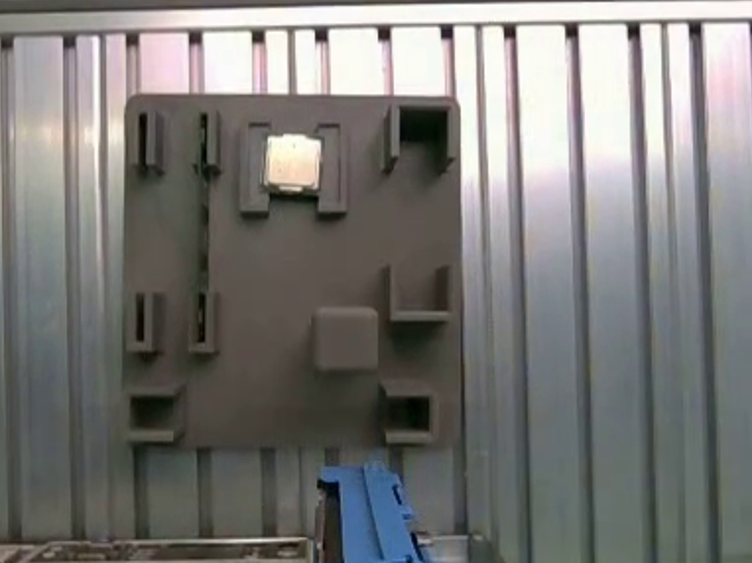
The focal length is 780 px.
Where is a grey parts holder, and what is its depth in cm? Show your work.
Position in the image: (294, 223)
Opposite edges: (293, 97), (293, 445)
Size in the image = 445 - 97 = 348 px
Actual size ≈ 21.3 cm
Distance = focal length * actual size / size in the image = 780 * 21.3 / 348 = 47.7 cm
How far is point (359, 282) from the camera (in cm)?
47.6
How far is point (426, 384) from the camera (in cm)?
45.9
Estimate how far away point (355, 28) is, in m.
0.489
